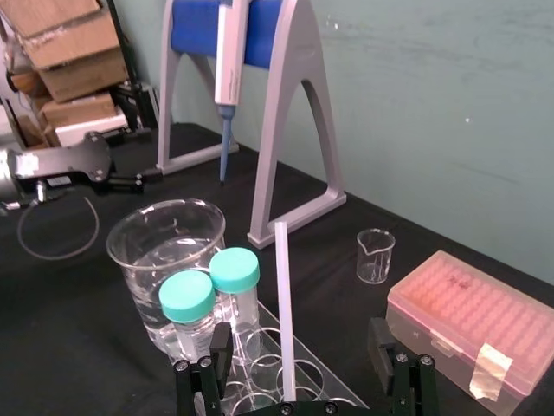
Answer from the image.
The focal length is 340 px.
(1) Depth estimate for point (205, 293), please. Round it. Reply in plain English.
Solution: Point (205, 293) sits 21 cm from the camera.
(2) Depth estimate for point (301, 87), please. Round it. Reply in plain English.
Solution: Point (301, 87) sits 88 cm from the camera.
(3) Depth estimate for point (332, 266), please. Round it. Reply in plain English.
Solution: Point (332, 266) sits 41 cm from the camera.
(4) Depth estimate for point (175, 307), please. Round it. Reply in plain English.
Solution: Point (175, 307) sits 21 cm from the camera.
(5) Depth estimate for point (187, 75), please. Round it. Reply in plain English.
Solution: Point (187, 75) sits 141 cm from the camera.
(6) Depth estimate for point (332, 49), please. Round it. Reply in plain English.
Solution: Point (332, 49) sits 77 cm from the camera.
